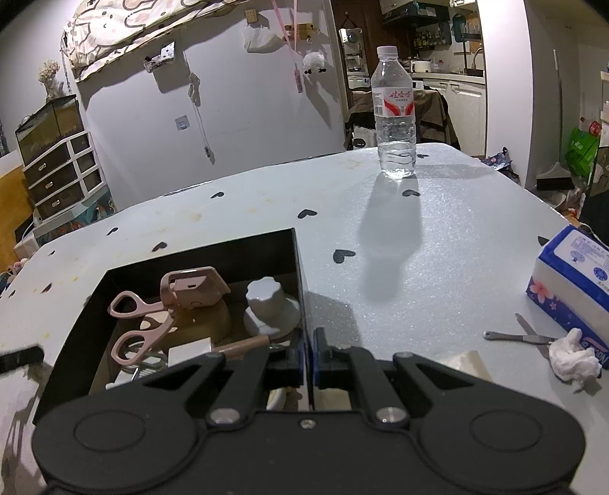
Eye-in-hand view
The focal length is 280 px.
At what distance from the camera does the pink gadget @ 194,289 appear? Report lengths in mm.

202 mm.

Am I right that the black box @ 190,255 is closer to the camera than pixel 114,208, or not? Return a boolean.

True

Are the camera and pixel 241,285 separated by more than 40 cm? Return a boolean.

False

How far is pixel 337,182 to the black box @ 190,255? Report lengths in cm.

30 cm.

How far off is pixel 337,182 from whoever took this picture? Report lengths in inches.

18 in.

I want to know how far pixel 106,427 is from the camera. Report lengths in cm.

4 cm.

